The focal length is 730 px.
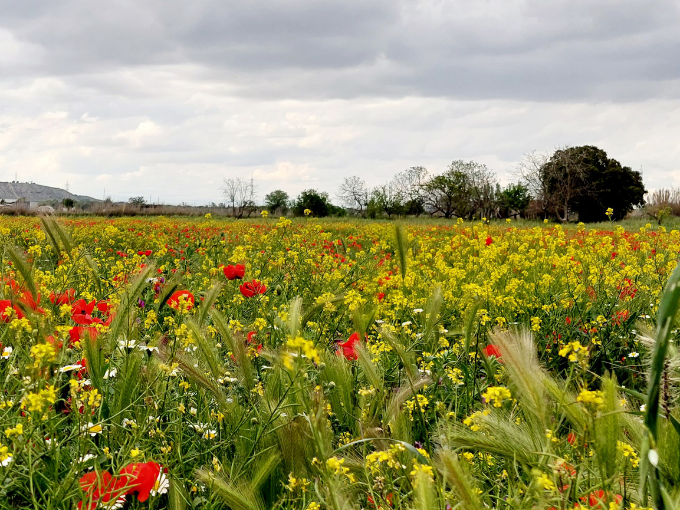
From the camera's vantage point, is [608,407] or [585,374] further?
[585,374]

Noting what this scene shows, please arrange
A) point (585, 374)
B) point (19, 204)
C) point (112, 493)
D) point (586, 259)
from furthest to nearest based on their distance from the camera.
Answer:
point (19, 204)
point (586, 259)
point (585, 374)
point (112, 493)

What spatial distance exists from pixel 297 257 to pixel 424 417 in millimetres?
3681

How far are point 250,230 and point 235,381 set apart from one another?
8052 mm

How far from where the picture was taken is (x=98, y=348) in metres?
1.72

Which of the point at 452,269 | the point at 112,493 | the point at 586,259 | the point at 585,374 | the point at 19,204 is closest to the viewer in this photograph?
the point at 112,493

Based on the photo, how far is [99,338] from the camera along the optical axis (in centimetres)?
196

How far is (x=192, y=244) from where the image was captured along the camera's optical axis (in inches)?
313

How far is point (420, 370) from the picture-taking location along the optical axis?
9.07ft

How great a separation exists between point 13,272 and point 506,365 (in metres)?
2.32

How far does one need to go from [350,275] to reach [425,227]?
955 cm

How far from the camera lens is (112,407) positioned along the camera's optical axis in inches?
66.7

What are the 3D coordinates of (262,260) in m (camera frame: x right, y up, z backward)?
(-0.69, -0.05, -6.34)

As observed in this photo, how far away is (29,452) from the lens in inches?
50.5

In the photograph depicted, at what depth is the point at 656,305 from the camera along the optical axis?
13.3 ft

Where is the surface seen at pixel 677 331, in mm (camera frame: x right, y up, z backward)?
(1313, -302, -3156)

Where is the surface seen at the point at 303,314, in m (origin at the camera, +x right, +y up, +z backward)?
(-0.13, -0.21, -2.53)

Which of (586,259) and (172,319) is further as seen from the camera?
(586,259)

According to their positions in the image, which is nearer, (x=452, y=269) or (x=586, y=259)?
(x=452, y=269)

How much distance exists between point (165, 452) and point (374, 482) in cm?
51

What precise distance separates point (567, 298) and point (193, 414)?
2.92 metres

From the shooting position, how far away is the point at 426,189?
53793 millimetres

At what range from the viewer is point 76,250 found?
120 inches
